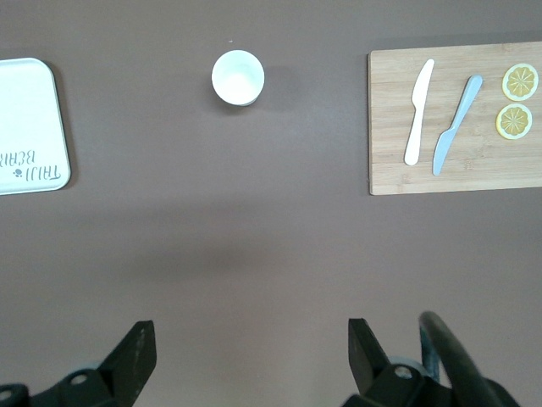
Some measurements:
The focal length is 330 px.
Q1. Range to the spot at 526,325? I need it in m. Return JSON.
A1. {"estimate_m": 0.612}

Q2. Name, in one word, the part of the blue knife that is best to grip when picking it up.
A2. Handle

Q3. What's the distance to the wooden cutting board near 452,162 from the camera position? I need it in m. Return JSON.
A3. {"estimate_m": 0.564}

Q4. i need the depth for the spot at 488,320
I need it in m. Return JSON.
A4. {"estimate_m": 0.611}

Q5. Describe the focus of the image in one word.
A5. Sharp

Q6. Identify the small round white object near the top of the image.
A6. It is a small white cup or bowl.

